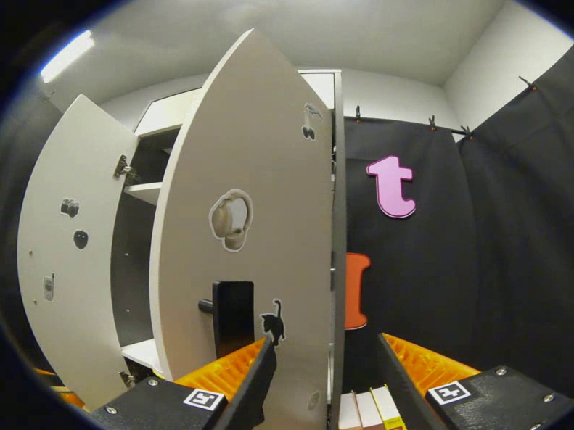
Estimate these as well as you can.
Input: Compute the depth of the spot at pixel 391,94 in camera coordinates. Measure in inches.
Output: 57.1
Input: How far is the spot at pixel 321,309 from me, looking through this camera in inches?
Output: 11.5
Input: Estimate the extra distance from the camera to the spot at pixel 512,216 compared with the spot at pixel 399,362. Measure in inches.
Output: 16.3
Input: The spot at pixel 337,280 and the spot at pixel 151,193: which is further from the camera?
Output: spot at pixel 151,193
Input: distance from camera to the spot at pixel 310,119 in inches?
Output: 12.8
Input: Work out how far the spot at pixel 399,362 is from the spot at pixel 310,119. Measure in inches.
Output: 13.7
